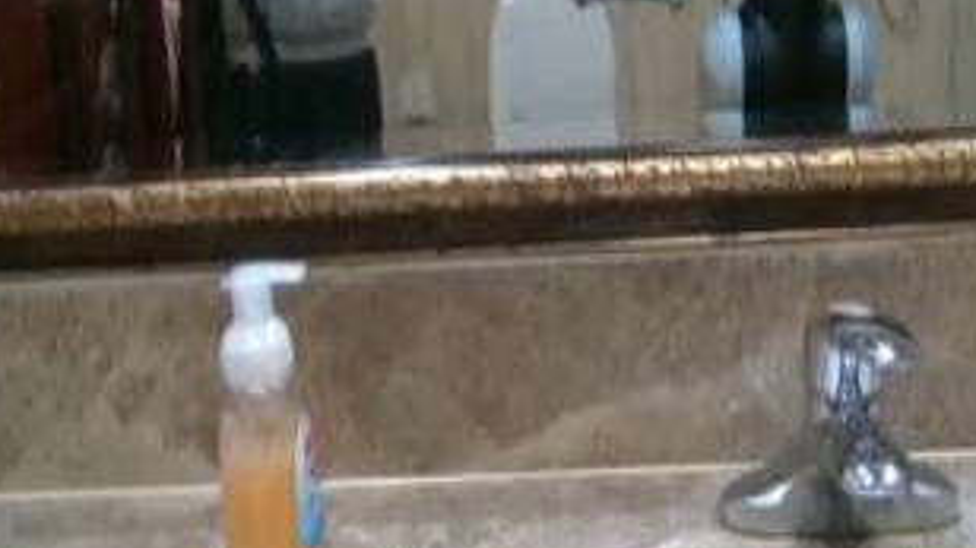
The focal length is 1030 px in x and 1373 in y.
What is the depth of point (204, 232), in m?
0.576
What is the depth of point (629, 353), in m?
0.591
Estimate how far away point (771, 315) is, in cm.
58.4
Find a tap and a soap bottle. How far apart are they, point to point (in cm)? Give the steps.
Tap: pixel (844, 435), depth ≈ 49.9 cm
Soap bottle: pixel (267, 467), depth ≈ 50.2 cm
Offset across the image ≈ 28.1 cm
Depth offset = 50.2 − 49.9 = 0.3 cm
Total distance = √(offset across the image² + depth offset²) = √(28.1² + 0.3²) = 28.1 cm
